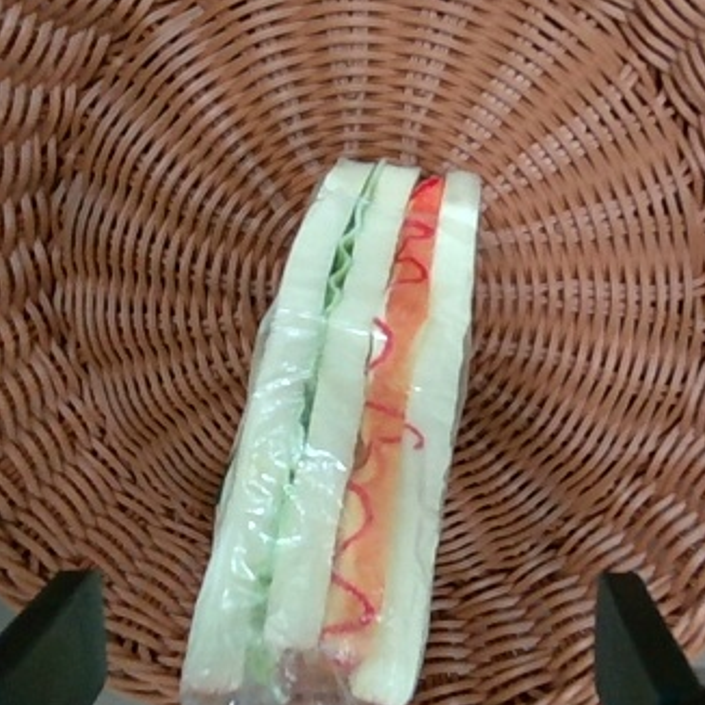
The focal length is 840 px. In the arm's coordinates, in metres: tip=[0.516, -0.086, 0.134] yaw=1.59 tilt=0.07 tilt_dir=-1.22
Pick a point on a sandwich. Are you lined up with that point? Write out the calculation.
Sandwich: at (349, 435)
Where the gripper would land: (371, 531)
Error right in the image: about -0.007 m
Error up in the image: about 0.017 m
Image right, in the arm's axes = (cos(yaw), sin(yaw)) = (cos(1.59), sin(1.59)) = (-0.019, 1.000)
Image up, in the arm's axes = (-sin(yaw), cos(yaw)) = (-1.000, -0.019)
Move = error right * image right + error up * image up = -0.007 * (-0.019, 1.000) + 0.017 * (-1.000, -0.019) = (-0.017, -0.007) m
Goal = tip + move = (0.516, -0.086) + (-0.017, -0.007) = (0.499, -0.093) m
Length of the move = sqrt((-0.017)^2 + (-0.007)^2) = 0.018 m
Lined up (within 0.02 m)? 0.018 < 0.02, so yes
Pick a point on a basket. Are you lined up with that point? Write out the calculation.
Basket: at (649, 111)
Where the gripper would land: (371, 531)
Error right in the image: about 0.077 m
Error up in the image: about 0.095 m
Image right, in the arm's axes = (cos(yaw), sin(yaw)) = (cos(1.59), sin(1.59)) = (-0.019, 1.000)
Image up, in the arm's axes = (-sin(yaw), cos(yaw)) = (-1.000, -0.019)
Move = error right * image right + error up * image up = 0.077 * (-0.019, 1.000) + 0.095 * (-1.000, -0.019) = (-0.096, 0.075) m
Goal = tip + move = (0.516, -0.086) + (-0.096, 0.075) = (0.420, -0.011) m
Length of the move = sqrt((-0.096)^2 + 0.075^2) = 0.122 m
Lined up (within 0.02 m)? 0.122 >= 0.02, so no
